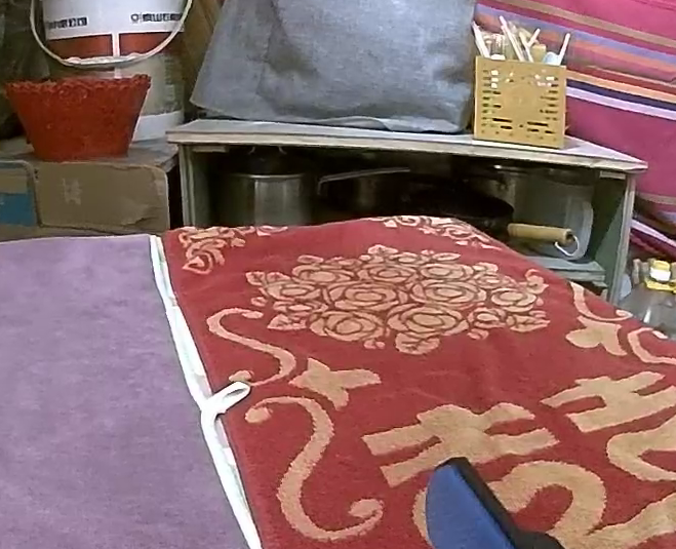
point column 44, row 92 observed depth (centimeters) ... 84
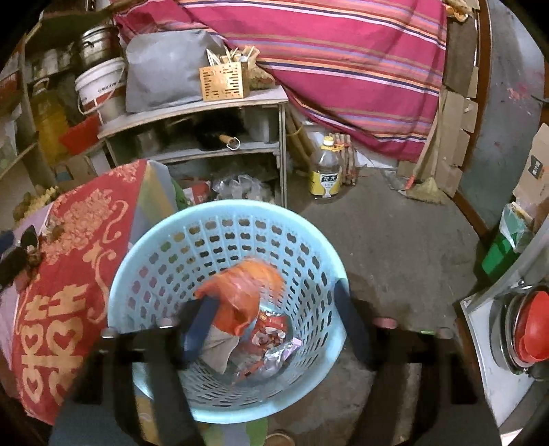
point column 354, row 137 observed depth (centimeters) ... 107
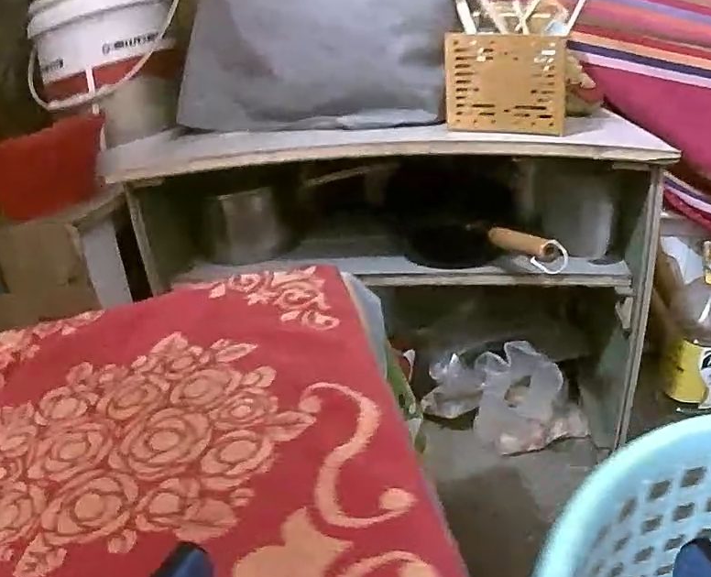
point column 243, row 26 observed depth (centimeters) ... 77
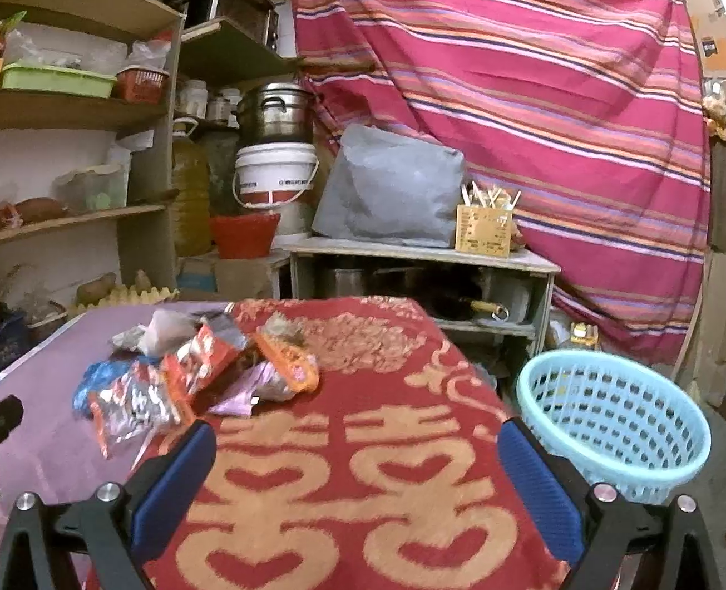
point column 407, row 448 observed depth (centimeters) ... 26
